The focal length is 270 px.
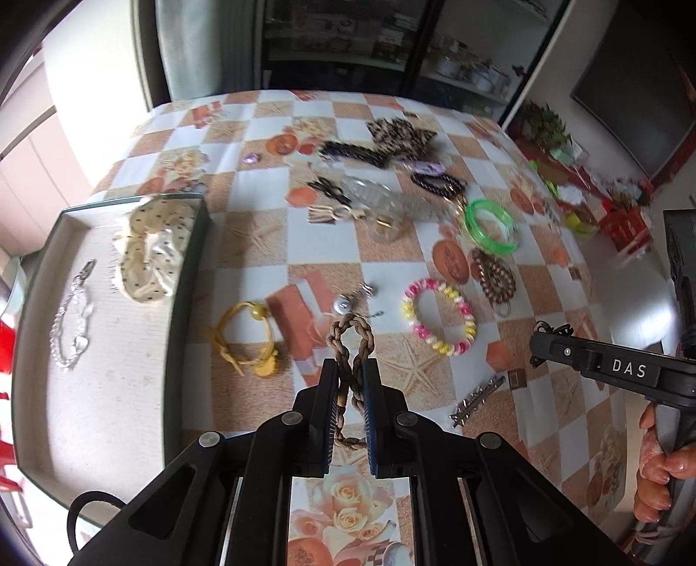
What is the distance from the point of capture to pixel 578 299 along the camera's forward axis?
26.7 centimetres

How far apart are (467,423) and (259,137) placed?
397 millimetres

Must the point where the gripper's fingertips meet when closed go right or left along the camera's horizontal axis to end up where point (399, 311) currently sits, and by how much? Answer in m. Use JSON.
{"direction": "right", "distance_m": 0.041}

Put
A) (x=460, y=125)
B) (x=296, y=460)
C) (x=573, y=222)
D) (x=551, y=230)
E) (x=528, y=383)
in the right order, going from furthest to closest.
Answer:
1. (x=573, y=222)
2. (x=460, y=125)
3. (x=551, y=230)
4. (x=528, y=383)
5. (x=296, y=460)

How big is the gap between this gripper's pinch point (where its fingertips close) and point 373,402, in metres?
0.05

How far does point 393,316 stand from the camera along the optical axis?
0.22 meters

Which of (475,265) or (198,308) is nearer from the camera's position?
(198,308)

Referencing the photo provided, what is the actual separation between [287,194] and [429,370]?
0.21m

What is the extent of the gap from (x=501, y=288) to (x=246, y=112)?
0.43 meters

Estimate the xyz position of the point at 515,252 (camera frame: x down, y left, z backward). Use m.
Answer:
(-0.055, -0.201, -0.281)

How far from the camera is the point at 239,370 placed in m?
0.17

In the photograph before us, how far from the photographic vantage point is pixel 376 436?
69 mm

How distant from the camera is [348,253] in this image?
0.778ft

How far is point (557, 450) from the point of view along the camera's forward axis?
18.5 cm

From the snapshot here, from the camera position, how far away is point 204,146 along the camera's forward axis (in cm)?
27.3

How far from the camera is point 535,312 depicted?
25.0cm

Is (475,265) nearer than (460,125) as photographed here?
Yes

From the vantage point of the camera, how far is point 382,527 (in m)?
0.14

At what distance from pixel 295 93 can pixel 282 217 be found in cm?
31.4

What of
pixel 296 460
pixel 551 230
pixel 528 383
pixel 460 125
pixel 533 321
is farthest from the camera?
pixel 460 125

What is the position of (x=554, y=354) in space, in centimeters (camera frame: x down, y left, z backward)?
(4.0, -14.5, -14.8)

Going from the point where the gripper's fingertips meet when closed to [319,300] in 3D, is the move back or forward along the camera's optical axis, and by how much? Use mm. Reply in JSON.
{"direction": "forward", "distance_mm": 83}

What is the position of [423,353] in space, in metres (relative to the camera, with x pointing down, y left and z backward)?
(0.046, -0.059, -0.209)

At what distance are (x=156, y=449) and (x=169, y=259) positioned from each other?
0.492 feet

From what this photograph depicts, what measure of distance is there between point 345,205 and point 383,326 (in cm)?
12.3

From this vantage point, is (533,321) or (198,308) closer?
(198,308)

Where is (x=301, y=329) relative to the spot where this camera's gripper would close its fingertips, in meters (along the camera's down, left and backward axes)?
(-0.010, 0.037, -0.071)
